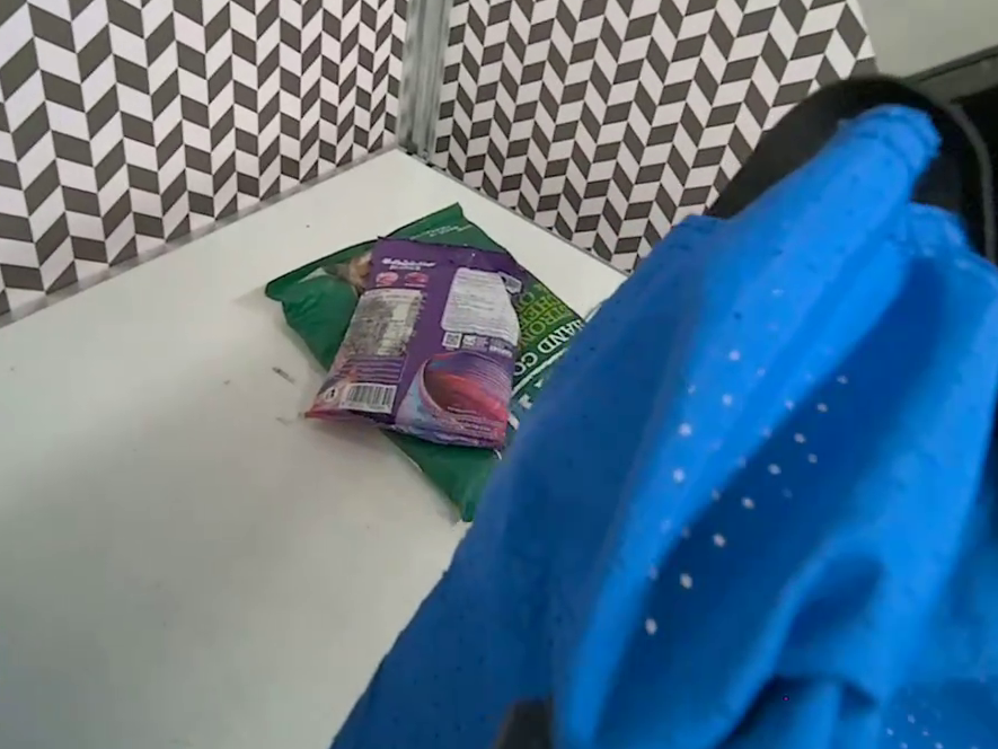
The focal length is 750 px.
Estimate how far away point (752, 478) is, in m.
0.08
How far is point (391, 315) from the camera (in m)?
0.54
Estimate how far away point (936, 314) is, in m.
0.08
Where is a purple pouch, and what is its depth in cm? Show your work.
Pixel: (423, 362)
Edge pixels: (346, 331), (514, 352)
Span in the image = sqrt((514 - 346)^2 + (352 - 331)^2) = 169 px
Actual span: about 12.0 cm
Distance from the camera = focal length * actual span / span in the image = 750 * 12.0 / 169 = 53.3 cm
